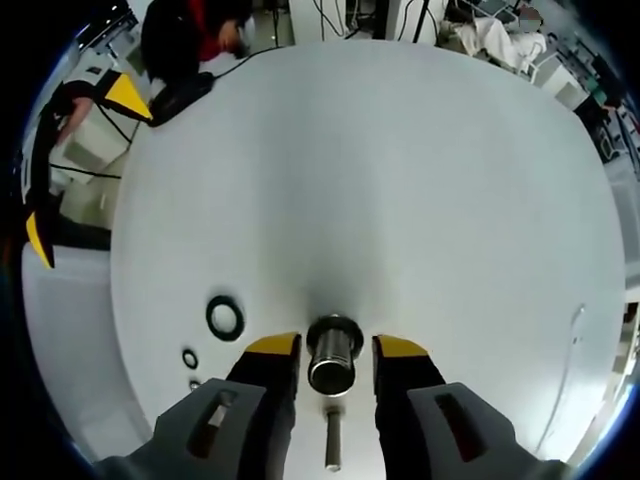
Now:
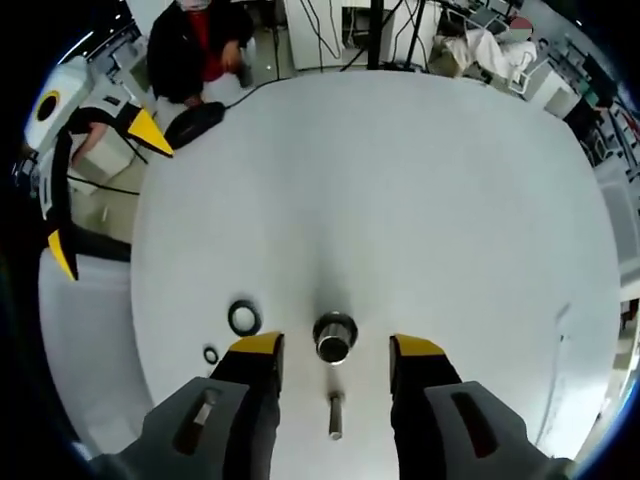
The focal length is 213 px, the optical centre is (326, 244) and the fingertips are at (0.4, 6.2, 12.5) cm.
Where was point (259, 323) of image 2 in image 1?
[241, 324]
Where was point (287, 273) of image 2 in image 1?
[275, 264]
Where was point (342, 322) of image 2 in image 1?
[343, 328]
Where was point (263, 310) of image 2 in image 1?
[247, 309]
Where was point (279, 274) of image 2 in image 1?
[266, 265]
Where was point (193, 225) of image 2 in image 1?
[172, 207]
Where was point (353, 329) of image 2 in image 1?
[357, 336]
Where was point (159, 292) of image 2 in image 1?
[138, 285]
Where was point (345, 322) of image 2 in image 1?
[346, 328]
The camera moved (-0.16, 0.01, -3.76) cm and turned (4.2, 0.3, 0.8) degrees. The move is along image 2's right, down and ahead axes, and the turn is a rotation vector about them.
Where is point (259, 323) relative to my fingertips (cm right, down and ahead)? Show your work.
In image 1: (241, 324)
Lens distortion: large, but it mostly cancels out here
With the camera's turn undone = (241, 324) rotated by (-4.2, -0.3, -0.8) degrees = (238, 344)
Disparity in x = 238 - 259 = -21 px
Pixels from centre = 238 - 326 = -88 px
Depth = (focal length * move right - pixels from centre * move ahead) / disparity = (213 * (-0.16) - (-88) * (-3.76)) / (-21) = (-34.08 - 330.88) / (-21) = -364.96 / (-21) = 17.4 cm
Right of the camera: about -6.0 cm
Down from the camera: about 7.1 cm
From the fingertips = (right, down, depth) - fingertips = (-6.0, 7.1, 17.4) - (0.4, 6.2, 12.5) = (-6.4, 0.9, 4.9) cm
Would closing now pinch that exact spot? no
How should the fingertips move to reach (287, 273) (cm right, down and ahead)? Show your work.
In image 1: (275, 264)
Lens distortion: small
With the camera's turn undone = (275, 264) rotated by (-4.2, -0.3, -0.8) degrees = (274, 281)
Disparity in x = 274 - 287 = -13 px
Pixels from centre = 274 - 326 = -52 px
Depth = (focal length * move right - pixels from centre * move ahead) / disparity = (213 * (-0.16) - (-52) * (-3.76)) / (-13) = (-34.08 - 195.52) / (-13) = -229.6 / (-13) = 17.7 cm
Right of the camera = (x - centre x) * depth / focal length = (287 - 326) * 17.7 / 213 = -3.2 cm
Down from the camera = (y - centre y) * depth / focal length = (273 - 244) * 17.7 / 213 = 2.4 cm
From the fingertips = (right, down, depth) - fingertips = (-3.2, 2.4, 17.7) - (0.4, 6.2, 12.5) = (-3.6, -3.8, 5.2) cm
Would closing now pinch that exact spot? no
